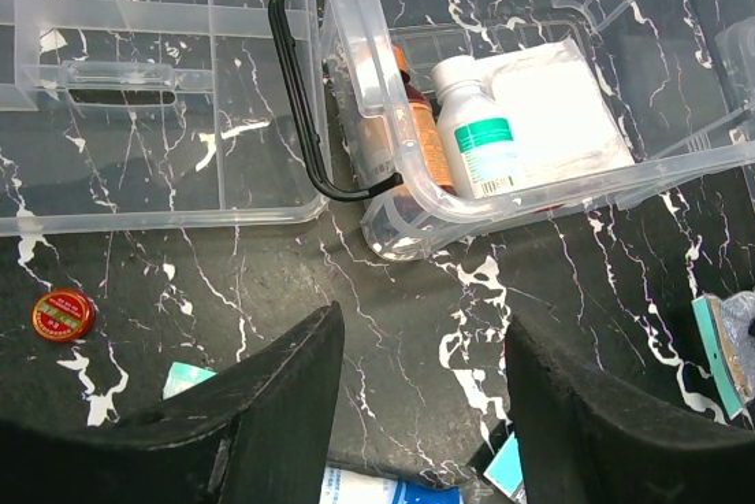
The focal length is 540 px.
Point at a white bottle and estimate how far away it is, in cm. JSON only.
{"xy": [475, 132], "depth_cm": 30.1}
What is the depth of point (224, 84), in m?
0.310
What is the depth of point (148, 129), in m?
0.293
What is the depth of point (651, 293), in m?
0.367
